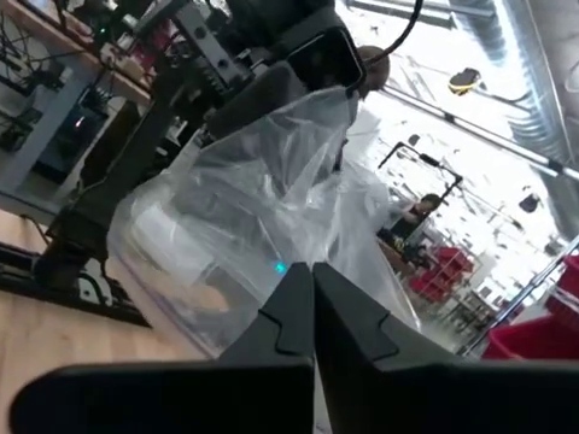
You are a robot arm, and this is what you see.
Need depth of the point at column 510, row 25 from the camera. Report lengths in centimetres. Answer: Approximately 300.5 centimeters.
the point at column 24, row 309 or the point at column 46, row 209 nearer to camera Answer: The point at column 24, row 309, it seems.
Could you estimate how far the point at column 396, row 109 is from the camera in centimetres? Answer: It's roughly 461.0 centimeters from the lens.
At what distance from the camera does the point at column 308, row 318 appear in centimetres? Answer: The depth is 7.4 centimeters.
